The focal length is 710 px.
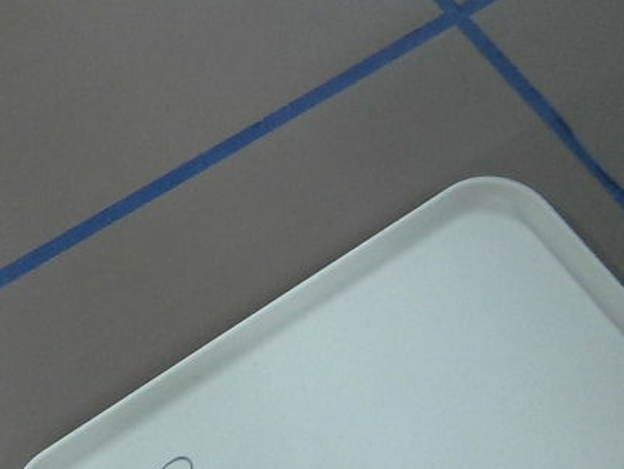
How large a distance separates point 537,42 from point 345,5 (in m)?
0.104

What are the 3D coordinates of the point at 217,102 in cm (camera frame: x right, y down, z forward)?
(-5.0, -7.0, 37.8)

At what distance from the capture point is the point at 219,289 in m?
0.340

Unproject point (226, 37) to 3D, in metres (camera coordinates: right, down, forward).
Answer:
(-0.047, -0.109, 0.392)

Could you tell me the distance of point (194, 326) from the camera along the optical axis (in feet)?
1.094

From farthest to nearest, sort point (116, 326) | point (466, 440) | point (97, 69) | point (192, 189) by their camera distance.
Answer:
1. point (97, 69)
2. point (192, 189)
3. point (116, 326)
4. point (466, 440)

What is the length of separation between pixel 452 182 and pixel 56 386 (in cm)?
21.3

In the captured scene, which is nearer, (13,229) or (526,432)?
(526,432)

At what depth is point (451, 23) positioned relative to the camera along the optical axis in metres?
0.391

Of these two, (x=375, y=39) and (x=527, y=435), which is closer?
(x=527, y=435)

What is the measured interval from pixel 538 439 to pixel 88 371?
0.664ft

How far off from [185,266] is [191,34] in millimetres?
136

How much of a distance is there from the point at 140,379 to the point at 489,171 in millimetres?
195

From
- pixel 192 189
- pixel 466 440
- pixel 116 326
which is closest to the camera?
pixel 466 440

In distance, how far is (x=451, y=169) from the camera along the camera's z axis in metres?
0.359

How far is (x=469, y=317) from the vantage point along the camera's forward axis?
0.332 meters

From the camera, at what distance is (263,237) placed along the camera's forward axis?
0.349 metres

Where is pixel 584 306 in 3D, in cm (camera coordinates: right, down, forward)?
(12.3, 3.3, 33.2)

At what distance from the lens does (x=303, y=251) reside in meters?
0.346

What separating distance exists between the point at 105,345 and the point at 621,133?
27.2 centimetres

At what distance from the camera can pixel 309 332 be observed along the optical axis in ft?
1.084

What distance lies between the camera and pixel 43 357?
13.00 inches

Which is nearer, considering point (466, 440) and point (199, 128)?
point (466, 440)
